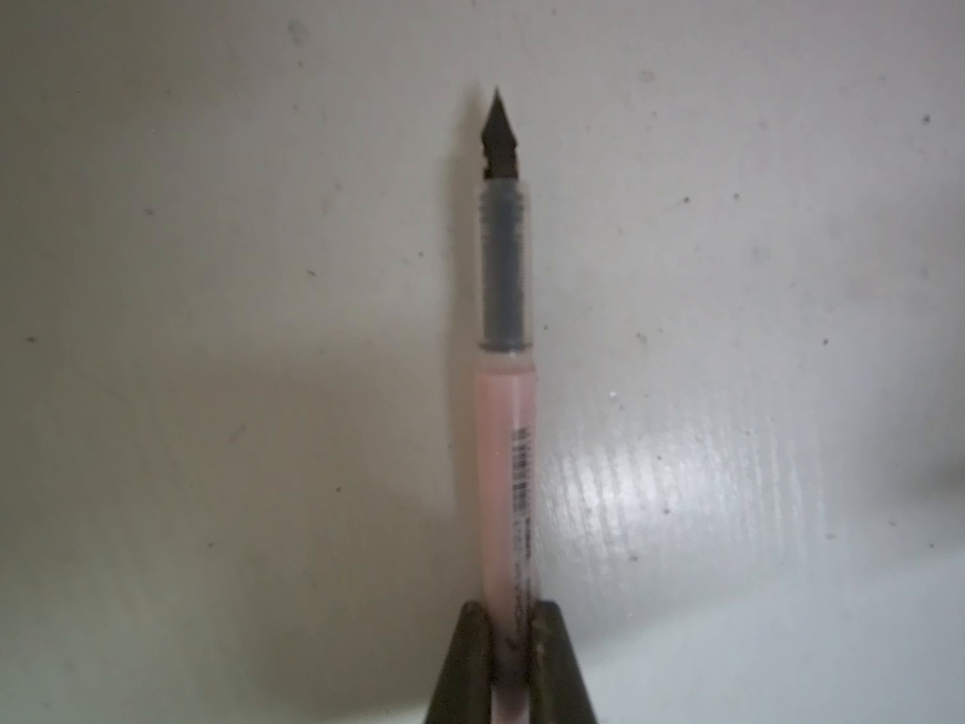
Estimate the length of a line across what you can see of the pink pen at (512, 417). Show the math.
Real size ≈ 1.2 cm
Edges: (476, 417), (535, 417)
Apparent size = 535 − 476 = 59 px
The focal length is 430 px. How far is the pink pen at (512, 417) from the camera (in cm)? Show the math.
Depth = focal length × real size / apparent size = 430 × 1.2 / 59 = 8.7 cm
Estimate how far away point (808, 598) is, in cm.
10.7
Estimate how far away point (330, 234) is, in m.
0.079
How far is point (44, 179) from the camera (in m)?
0.071
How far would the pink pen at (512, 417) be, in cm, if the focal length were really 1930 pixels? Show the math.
Depth = focal length × real size / apparent size = 1930 × 1.2 / 59 = 39.3 cm
